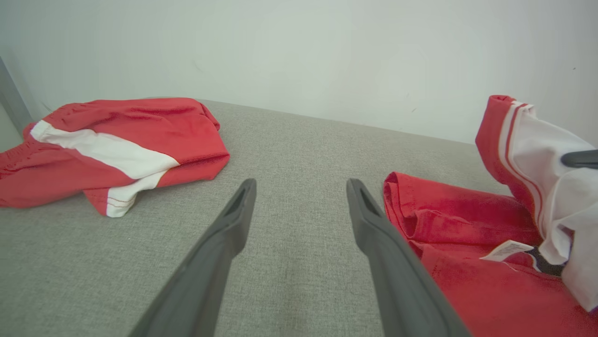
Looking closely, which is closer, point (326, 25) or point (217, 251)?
point (217, 251)

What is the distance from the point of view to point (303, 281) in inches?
6.77

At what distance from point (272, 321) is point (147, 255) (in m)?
0.10

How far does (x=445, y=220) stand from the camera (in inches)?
8.39

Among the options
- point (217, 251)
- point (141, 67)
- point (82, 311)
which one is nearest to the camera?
point (217, 251)

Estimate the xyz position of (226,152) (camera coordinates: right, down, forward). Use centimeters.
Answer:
(-7.8, -1.0, 25.7)

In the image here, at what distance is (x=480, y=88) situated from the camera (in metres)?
0.57

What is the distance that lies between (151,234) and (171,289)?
0.16 metres

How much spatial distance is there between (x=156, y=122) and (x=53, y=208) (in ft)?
0.39

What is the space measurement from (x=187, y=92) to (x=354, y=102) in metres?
0.44

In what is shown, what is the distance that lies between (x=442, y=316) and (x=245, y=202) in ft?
0.23

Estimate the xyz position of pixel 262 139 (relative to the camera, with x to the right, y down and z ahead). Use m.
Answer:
(-0.047, -0.031, 0.319)

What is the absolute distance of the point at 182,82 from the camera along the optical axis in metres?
0.58

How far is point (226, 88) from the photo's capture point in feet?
1.92

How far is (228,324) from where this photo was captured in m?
0.15

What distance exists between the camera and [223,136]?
0.31m

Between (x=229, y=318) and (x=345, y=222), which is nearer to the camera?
(x=229, y=318)

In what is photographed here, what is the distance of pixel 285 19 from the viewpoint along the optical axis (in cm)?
49.8

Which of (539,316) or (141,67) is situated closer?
(539,316)

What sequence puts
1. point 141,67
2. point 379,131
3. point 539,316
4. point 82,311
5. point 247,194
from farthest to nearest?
point 141,67, point 379,131, point 539,316, point 82,311, point 247,194

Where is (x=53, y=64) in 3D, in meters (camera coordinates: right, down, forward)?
(-0.620, -0.249, 0.554)

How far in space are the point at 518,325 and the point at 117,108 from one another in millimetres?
419

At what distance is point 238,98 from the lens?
0.60m
